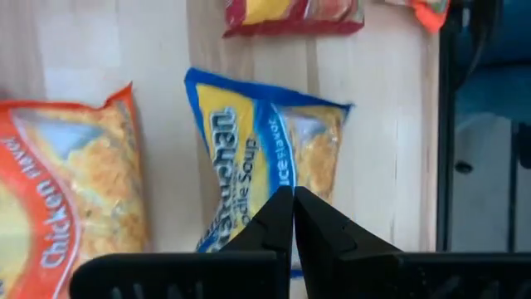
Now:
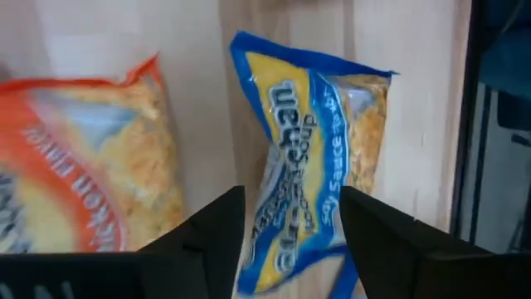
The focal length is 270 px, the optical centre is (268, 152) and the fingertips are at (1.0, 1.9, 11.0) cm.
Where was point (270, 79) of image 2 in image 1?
[213, 106]
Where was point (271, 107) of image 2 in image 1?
[210, 130]
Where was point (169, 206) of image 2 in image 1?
[128, 214]
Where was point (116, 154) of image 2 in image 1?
[81, 164]
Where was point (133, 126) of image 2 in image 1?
[99, 142]
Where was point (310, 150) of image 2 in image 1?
[254, 171]
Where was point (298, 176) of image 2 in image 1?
[241, 193]
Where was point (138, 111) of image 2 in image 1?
[105, 130]
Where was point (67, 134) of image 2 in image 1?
[41, 144]
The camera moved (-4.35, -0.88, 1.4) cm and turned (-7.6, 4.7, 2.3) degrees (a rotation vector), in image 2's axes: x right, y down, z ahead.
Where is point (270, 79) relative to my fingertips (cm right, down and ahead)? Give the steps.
Match in image 1: (213, 106)
Lens distortion: small
Without the rotation = (213, 106) rotated by (7.6, -4.7, -2.3) degrees = (185, 70)
Disparity in x = 185 - 270 = -85 px
Pixels from centre = 185 - 268 = -83 px
Depth = (focal length × move right - pixels from centre × move ahead) / disparity = (270 × (-4.35) - (-83) × 1.4) / (-85) = (-1174.5 - (-116.2)) / (-85) = -1058.3 / (-85) = 12.5 cm
Right of the camera = (x - centre x) × depth / focal length = (270 - 268) × 12.5 / 270 = 0.1 cm
Down from the camera = (y - centre y) × depth / focal length = (79 - 152) × 12.5 / 270 = -3.4 cm
Offset = (right, down, depth) - fingertips = (0.1, -3.4, 12.5) - (1.0, 1.9, 11.0) = (-0.9, -5.3, 1.5) cm
If I closed now, would that point be between the fingertips? no
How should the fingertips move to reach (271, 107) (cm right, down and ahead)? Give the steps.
Match in image 1: (210, 130)
Lens distortion: small
Without the rotation = (210, 130) rotated by (7.6, -4.7, -2.3) degrees = (183, 95)
Disparity in x = 183 - 271 = -88 px
Pixels from centre = 183 - 268 = -85 px
Depth = (focal length × move right - pixels from centre × move ahead) / disparity = (270 × (-4.35) - (-85) × 1.4) / (-88) = (-1174.5 - (-119)) / (-88) = -1055.5 / (-88) = 12.0 cm
Right of the camera = (x - centre x) × depth / focal length = (271 - 268) × 12.0 / 270 = 0.1 cm
Down from the camera = (y - centre y) × depth / focal length = (107 - 152) × 12.0 / 270 = -2.0 cm
Offset = (right, down, depth) - fingertips = (0.1, -2.0, 12.0) - (1.0, 1.9, 11.0) = (-0.9, -3.9, 1.0) cm
If I closed now, would that point be between the fingertips? no
